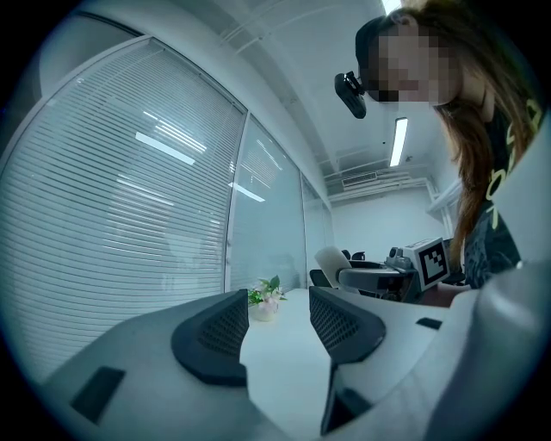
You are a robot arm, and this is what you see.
Straight-line distance, the point at (260, 312) to the point at (306, 230), in meters? Answer: 1.25 meters.
How much further from the lens than the point at (157, 246) is the point at (319, 236), in meters? Answer: 1.79 meters.
the point at (287, 190) further than 0.6 meters from cam
(Y/N) Answer: Y.
Please determine how far apart the point at (319, 236) and the point at (284, 180) are. (in meters) Answer: 1.26 meters.
Compare the depth of the point at (321, 139) and the point at (260, 312); which is closer to the camera? Answer: The point at (260, 312).
